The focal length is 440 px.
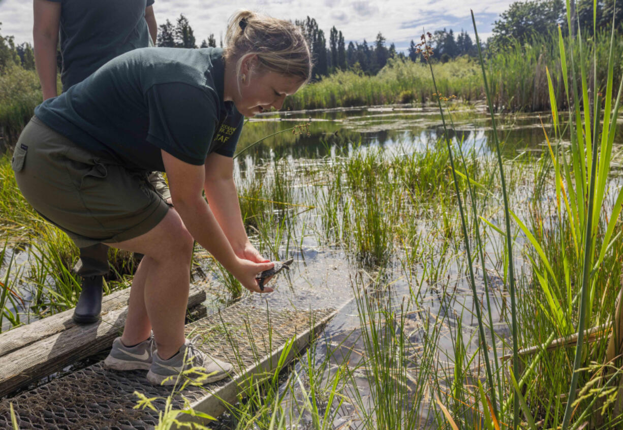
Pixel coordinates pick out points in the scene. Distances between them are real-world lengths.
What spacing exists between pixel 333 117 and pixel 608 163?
47.2ft

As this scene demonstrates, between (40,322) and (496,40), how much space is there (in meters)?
54.0

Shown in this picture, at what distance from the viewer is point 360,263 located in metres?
2.95

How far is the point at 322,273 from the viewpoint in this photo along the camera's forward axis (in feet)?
9.42

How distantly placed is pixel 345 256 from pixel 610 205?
1.90 metres

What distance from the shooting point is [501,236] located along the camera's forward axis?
9.82ft

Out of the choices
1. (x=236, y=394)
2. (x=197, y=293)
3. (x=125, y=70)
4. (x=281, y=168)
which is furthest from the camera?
(x=281, y=168)

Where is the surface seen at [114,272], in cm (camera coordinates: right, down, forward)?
(-138, 40, 309)

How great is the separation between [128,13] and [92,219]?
1.12 meters

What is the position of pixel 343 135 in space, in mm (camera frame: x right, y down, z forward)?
(659, -1619, 9000)

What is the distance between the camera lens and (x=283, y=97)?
4.73 ft

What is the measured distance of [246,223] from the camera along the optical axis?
3771 mm

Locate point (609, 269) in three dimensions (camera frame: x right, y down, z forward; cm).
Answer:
(104, 19, 154)

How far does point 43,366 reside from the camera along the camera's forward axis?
1.84 meters

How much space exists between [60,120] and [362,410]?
1395 mm

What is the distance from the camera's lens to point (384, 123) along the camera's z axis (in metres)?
11.1

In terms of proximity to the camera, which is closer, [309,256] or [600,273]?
[600,273]

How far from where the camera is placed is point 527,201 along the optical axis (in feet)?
11.0

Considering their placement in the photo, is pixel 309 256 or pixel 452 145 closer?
pixel 309 256

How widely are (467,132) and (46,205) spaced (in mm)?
8331

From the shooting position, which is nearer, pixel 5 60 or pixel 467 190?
pixel 467 190

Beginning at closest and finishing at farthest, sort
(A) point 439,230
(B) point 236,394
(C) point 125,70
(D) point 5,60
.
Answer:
(C) point 125,70, (B) point 236,394, (A) point 439,230, (D) point 5,60

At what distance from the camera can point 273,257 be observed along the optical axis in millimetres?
3109
